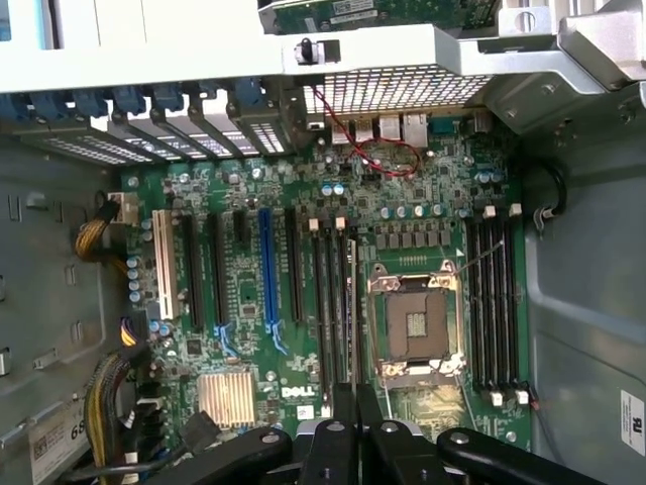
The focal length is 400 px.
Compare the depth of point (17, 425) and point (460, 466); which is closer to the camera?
point (460, 466)
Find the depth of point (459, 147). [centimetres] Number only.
32
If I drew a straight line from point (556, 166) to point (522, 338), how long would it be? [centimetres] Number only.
14
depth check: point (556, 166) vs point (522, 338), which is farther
point (522, 338)
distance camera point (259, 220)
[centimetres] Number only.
31
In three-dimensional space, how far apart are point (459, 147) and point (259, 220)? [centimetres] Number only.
17
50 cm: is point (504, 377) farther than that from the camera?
no
